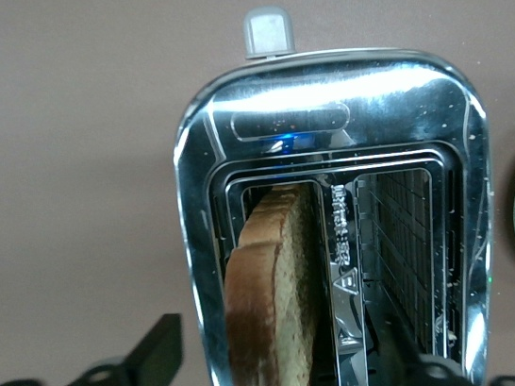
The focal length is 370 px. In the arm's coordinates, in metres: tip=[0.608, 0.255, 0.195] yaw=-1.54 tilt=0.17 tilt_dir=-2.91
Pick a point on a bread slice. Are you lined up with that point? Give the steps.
Bread slice: pixel (271, 284)
Where the gripper would land: (281, 323)
Gap right in the image ≈ -0.002 m
Gap up in the image ≈ 0.031 m
Image right, in the arm's axes = (cos(yaw), sin(yaw)) = (cos(-1.54), sin(-1.54)) = (0.031, -1.000)
Image up, in the arm's axes = (-sin(yaw), cos(yaw)) = (1.000, 0.031)
Move = gap right × image right + gap up × image up = -0.002 × (0.031, -1.000) + 0.031 × (1.000, 0.031) = (0.031, 0.003) m
New position = tip + move = (0.608, 0.255) + (0.031, 0.003) = (0.639, 0.258) m
Distance to move = √(0.031² + 0.003²) = 0.031 m
Lined up (within 0.02 m)? 0.031 ≥ 0.02, so no
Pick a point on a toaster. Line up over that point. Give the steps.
Toaster: pixel (380, 128)
Where the gripper would land: (281, 323)
Gap right in the image ≈ 0.047 m
Gap up in the image ≈ 0.085 m
Image right, in the arm's axes = (cos(yaw), sin(yaw)) = (cos(-1.54), sin(-1.54)) = (0.031, -1.000)
Image up, in the arm's axes = (-sin(yaw), cos(yaw)) = (1.000, 0.031)
Move = gap right × image right + gap up × image up = 0.047 × (0.031, -1.000) + 0.085 × (1.000, 0.031) = (0.086, -0.044) m
New position = tip + move = (0.608, 0.255) + (0.086, -0.044) = (0.694, 0.211) m
Distance to move = √(0.086² + (-0.044)²) = 0.097 m
Lined up before the move (within 0.02 m)? 0.097 ≥ 0.02, so no
